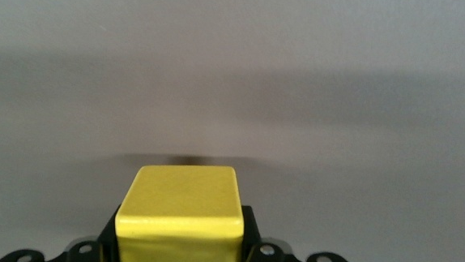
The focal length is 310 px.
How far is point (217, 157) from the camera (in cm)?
18.9
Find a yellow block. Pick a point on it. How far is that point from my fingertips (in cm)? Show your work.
Where the fingertips would meet: at (187, 223), depth ≈ 16.4 cm
Yellow block: at (179, 219), depth ≈ 12.3 cm
Ahead = object depth - fingertip depth = 12.3 - 16.4 = -4.1 cm
Right of the fingertips ≈ 0.0 cm
Down from the fingertips ≈ -1.6 cm
Distance = sqrt(ahead^2 + right^2 + down^2) = sqrt((-4.1)^2 + 0.0^2 + (-1.6)^2) = 4.4 cm
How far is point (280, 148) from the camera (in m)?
0.19
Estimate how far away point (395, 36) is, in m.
0.17
